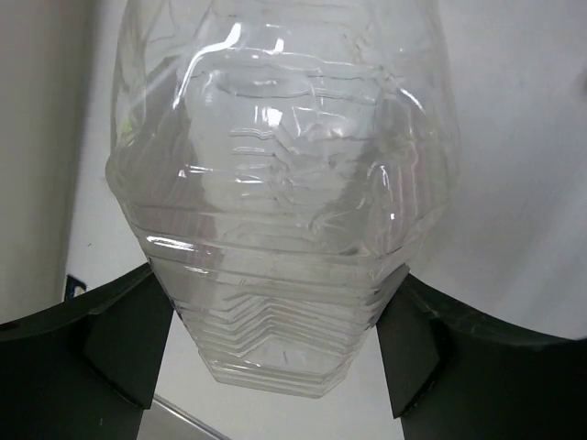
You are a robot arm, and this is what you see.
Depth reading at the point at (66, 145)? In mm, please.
~429 millimetres
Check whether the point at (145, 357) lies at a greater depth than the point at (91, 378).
yes
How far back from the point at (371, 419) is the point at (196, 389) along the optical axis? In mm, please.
~72 millimetres
